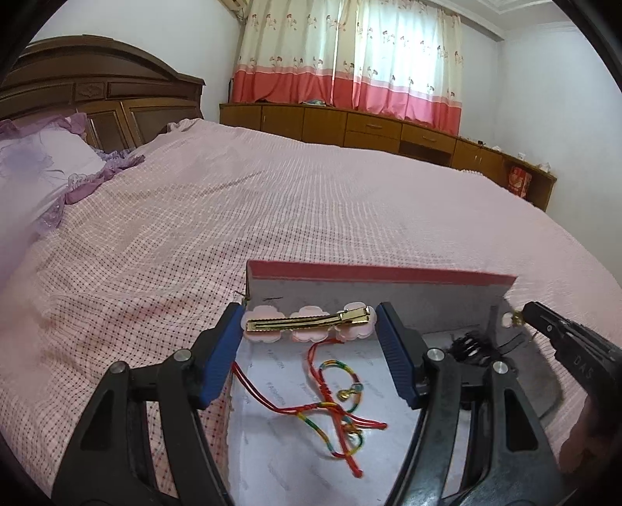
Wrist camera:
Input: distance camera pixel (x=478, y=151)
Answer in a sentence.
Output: The camera is 1649 millimeters from pixel (x=478, y=151).
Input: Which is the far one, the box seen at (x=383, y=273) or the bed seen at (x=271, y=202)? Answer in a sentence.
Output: The bed is further.
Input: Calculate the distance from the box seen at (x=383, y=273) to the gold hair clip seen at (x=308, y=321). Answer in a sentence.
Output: I get 94 millimeters.
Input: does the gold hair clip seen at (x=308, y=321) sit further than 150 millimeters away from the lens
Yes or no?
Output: no
